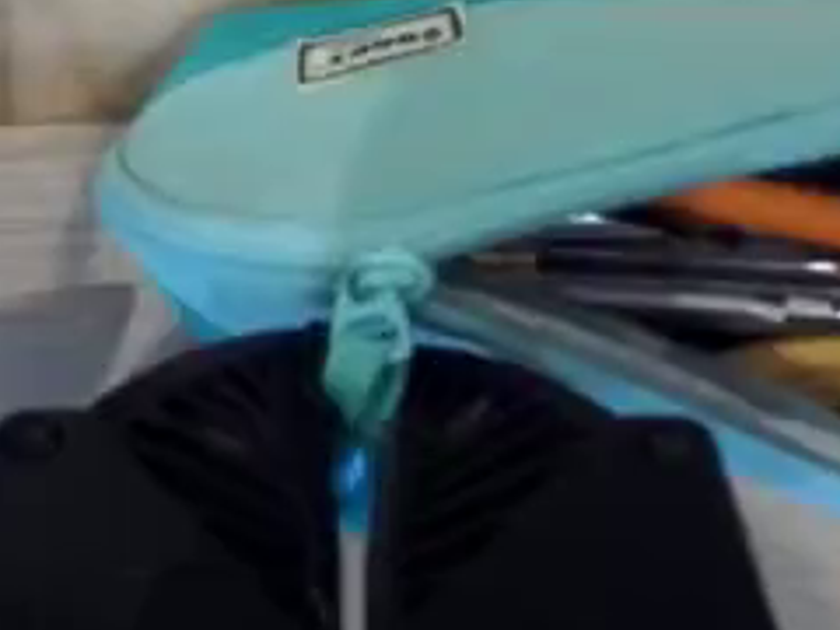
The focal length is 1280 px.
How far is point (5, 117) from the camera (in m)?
0.298
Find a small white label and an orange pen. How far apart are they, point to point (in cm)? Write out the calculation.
Small white label: at (344, 54), depth ≈ 22.4 cm
Orange pen: at (764, 208), depth ≈ 23.9 cm
Difference in the image plane ≈ 8.3 cm
Depth difference = 23.9 - 22.4 = 1.5 cm
Distance = √(difference in the image plane² + depth difference²) = √(8.3² + 1.5²) = 8.4 cm
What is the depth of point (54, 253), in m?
0.301
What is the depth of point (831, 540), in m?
0.294
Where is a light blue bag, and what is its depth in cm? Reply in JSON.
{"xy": [376, 131], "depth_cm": 21.0}
